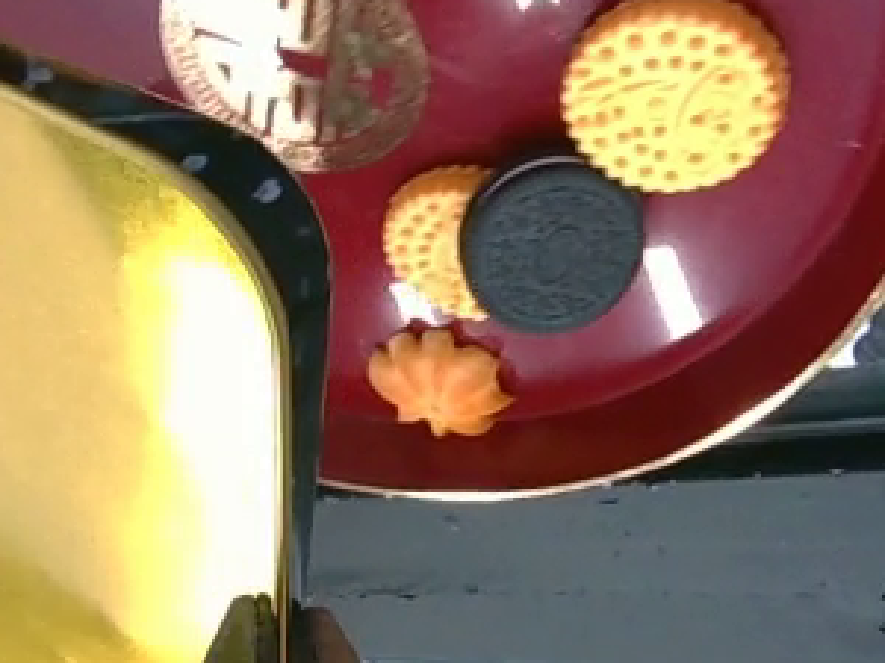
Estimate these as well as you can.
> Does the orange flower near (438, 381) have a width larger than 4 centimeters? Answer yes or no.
no
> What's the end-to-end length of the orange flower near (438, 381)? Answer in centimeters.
about 4.1 centimeters
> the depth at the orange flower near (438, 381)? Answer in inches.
about 14.0 inches
